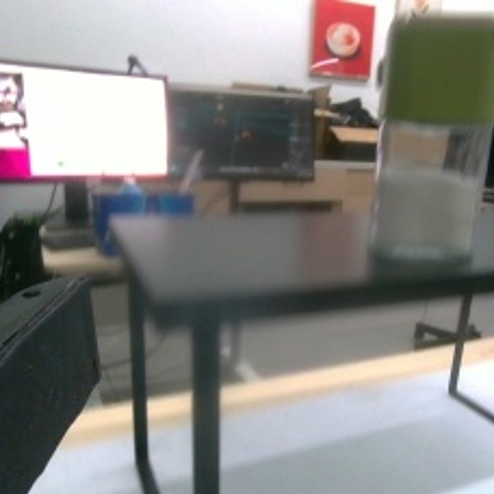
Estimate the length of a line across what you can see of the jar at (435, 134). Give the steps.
True span: about 5.8 cm
Edge pixels: (382, 125), (488, 144)
Span in pixels = sqrt((488 - 382)^2 + (144 - 125)^2) = 108 px
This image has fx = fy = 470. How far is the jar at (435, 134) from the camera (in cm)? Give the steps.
Depth = focal length * true span / span in pixels = 470 * 5.8 / 108 = 25.2 cm
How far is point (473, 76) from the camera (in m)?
0.239
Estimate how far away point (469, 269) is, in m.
0.243
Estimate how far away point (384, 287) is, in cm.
21.8
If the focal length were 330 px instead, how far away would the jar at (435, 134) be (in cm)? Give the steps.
Depth = focal length * true span / span in pixels = 330 * 5.8 / 108 = 17.7 cm
